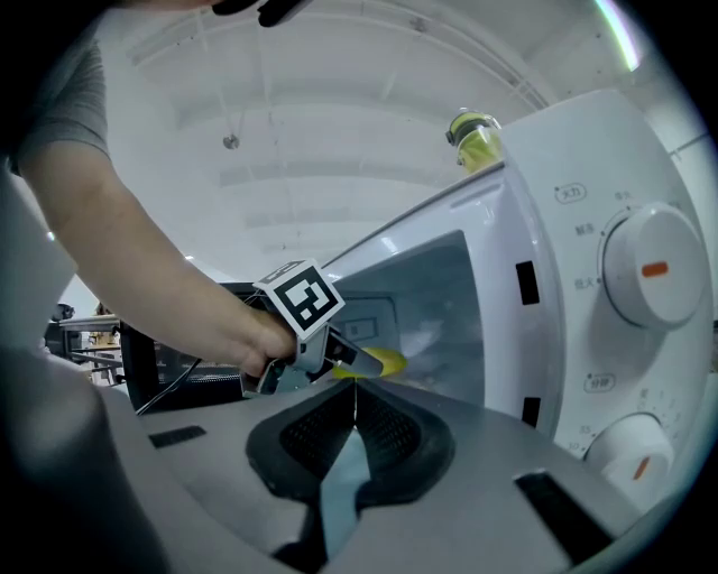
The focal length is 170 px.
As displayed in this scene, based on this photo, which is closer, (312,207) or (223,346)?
(223,346)

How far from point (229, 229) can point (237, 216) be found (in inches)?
15.52

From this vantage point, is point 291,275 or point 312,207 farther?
point 312,207

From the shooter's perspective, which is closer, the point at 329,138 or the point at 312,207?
the point at 329,138

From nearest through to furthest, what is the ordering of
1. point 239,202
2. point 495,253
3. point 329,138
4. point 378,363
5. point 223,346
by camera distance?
point 495,253 < point 223,346 < point 378,363 < point 329,138 < point 239,202

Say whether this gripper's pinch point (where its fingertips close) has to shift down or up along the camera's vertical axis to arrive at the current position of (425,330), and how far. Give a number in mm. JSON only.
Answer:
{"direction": "down", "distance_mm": 46}

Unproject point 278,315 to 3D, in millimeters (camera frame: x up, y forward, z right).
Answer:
(-27, 171, -86)

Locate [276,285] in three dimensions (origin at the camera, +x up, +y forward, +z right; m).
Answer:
(0.005, 0.149, -0.077)

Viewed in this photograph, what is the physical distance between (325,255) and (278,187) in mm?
2960

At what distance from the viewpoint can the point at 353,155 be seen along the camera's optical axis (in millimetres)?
2458

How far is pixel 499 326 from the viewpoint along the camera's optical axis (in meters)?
0.083

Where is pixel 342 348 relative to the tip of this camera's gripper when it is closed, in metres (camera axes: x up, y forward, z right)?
(-0.017, 0.092, -0.013)

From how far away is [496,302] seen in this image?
8.4 centimetres

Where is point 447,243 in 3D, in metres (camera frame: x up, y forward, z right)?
(0.036, 0.120, 0.068)

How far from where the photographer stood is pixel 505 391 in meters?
0.076

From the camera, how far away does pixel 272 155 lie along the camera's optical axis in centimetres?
215.7

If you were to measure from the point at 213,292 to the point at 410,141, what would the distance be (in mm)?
3368

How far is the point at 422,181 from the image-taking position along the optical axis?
3170 millimetres

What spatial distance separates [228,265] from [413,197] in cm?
508.0

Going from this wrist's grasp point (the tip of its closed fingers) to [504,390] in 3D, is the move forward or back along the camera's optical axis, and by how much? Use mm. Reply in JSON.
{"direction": "back", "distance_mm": 29}

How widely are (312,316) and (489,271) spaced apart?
0.151 meters

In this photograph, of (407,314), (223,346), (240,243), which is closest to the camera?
(223,346)

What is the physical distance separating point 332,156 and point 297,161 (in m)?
0.609

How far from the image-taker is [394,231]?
140 millimetres

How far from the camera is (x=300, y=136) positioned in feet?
6.380

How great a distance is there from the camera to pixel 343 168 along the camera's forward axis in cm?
274.2

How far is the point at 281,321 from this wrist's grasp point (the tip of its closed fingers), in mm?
99
